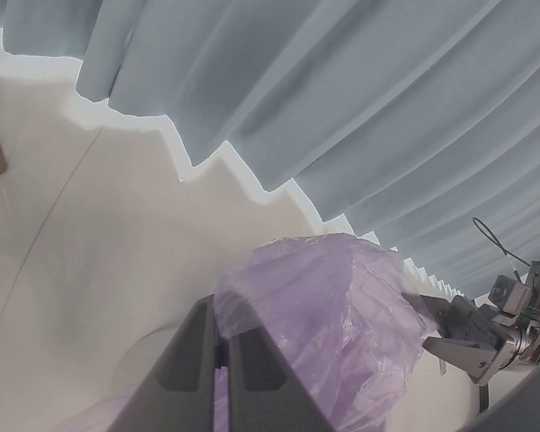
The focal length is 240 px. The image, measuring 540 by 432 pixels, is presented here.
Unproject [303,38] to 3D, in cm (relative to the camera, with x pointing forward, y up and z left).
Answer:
(26.1, 22.6, -5.4)

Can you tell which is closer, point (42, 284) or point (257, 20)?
point (42, 284)

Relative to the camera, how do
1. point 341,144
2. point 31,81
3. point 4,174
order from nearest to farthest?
point 4,174
point 31,81
point 341,144

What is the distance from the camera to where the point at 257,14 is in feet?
0.921

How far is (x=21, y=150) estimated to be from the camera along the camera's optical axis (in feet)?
0.747

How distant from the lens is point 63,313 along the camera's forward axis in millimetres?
222

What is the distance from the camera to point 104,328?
25.3 cm

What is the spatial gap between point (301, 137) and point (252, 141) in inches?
4.66

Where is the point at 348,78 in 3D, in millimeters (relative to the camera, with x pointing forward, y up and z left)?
(379, 236, -150)

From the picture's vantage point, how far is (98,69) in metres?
0.268

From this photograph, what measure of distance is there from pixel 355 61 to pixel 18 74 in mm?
638

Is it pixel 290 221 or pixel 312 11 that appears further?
pixel 290 221

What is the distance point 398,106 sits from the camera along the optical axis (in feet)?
1.556

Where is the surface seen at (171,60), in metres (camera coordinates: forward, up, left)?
(0.313, 0.253, 0.154)

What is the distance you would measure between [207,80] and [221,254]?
319 mm

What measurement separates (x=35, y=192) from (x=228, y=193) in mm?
368

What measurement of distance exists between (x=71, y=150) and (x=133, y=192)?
131 millimetres

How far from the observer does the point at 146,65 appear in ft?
0.971

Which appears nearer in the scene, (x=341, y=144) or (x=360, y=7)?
(x=360, y=7)

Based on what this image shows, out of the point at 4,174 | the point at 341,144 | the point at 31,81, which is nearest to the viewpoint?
the point at 4,174

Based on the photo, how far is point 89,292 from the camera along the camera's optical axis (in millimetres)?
255

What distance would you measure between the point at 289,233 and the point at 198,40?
1.538ft

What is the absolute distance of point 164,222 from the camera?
38.0 cm
